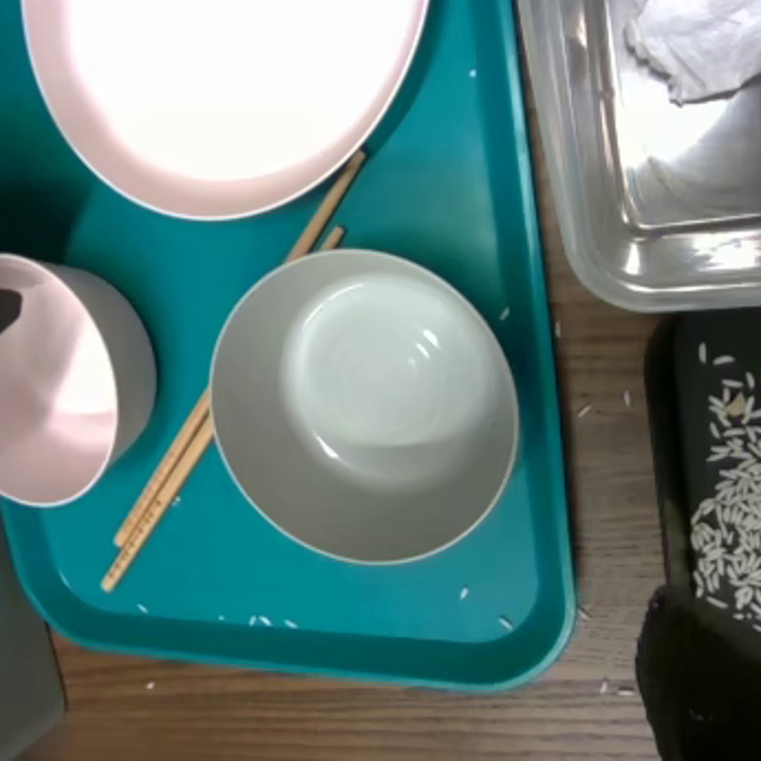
the chopstick located at (177, 459) left or right of hand	Left.
